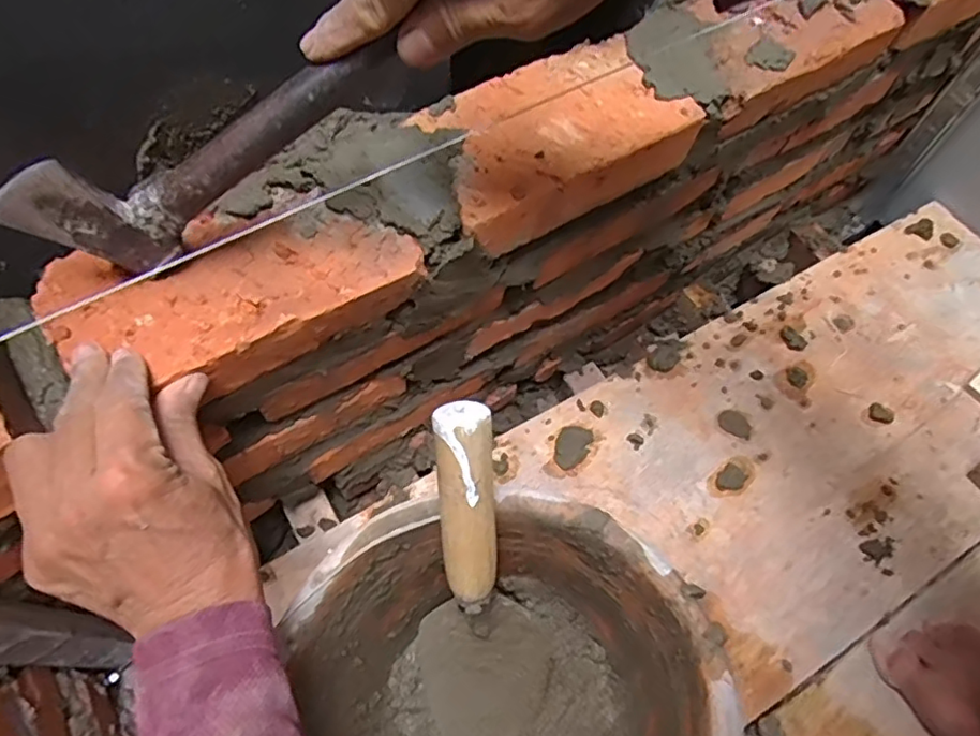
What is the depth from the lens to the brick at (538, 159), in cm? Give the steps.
Opposite edges: (462, 228), (701, 107)
True size across the line of sight ≈ 17.8 cm
Size in pixels = sqrt((701 - 462)^2 + (228 - 107)^2) = 268 px
Focal length ≈ 640 px
Distance from the camera = focal length * true size / size in pixels = 640 * 17.8 / 268 = 42.5 cm
